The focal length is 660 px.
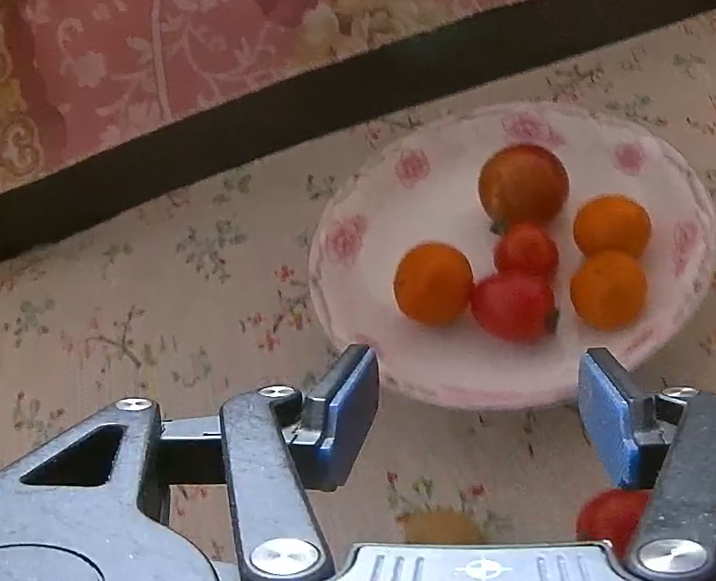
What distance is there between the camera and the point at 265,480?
8.5cm

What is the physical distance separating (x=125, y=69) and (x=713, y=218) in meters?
0.34

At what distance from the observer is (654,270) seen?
0.874ft

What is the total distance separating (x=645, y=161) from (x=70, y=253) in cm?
35.5

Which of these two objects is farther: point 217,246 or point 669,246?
point 217,246

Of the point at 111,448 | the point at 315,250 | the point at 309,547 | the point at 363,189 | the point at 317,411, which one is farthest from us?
the point at 363,189

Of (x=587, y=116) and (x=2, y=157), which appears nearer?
(x=587, y=116)

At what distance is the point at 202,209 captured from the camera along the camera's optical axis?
0.40 m

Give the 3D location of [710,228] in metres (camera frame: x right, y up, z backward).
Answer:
(0.145, 0.024, -0.245)

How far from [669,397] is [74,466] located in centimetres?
9.6

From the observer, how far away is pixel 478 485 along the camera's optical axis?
24.4 cm

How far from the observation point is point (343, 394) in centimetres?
12.1

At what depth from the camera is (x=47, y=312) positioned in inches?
14.90

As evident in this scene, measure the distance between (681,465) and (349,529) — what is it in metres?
0.19

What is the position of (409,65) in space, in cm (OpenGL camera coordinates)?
(3.0, 13.8, -38.8)

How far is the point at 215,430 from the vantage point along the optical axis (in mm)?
106

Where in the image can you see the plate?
(572,359)

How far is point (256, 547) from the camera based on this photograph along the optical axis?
68 mm
